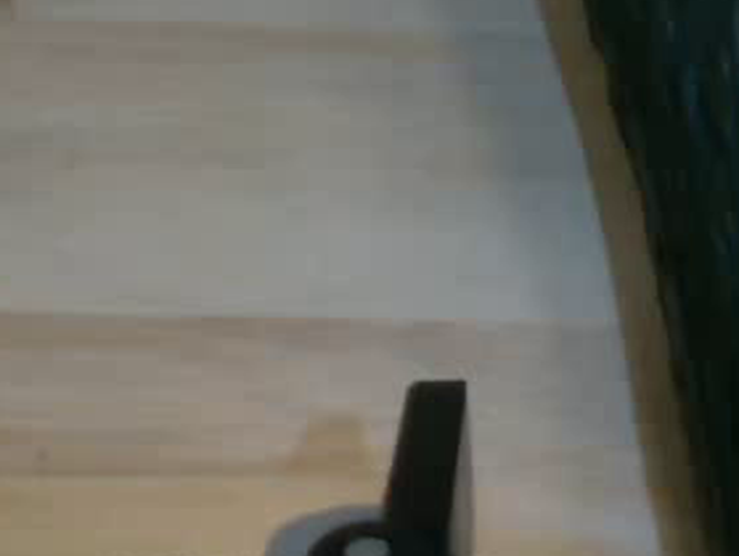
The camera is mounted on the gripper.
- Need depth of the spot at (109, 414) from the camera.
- 25.3 centimeters
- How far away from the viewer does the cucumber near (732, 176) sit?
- 22.3 centimeters
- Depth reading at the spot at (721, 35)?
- 22.6 centimeters
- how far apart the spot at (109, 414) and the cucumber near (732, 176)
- 10.2 centimeters
